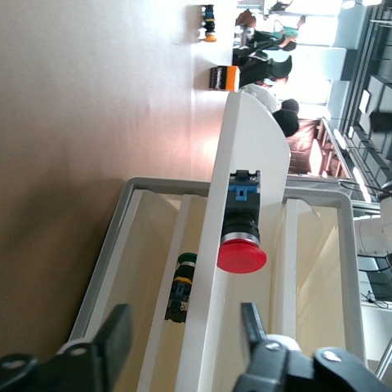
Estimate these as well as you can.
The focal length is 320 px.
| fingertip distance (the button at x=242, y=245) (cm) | 6.1 |
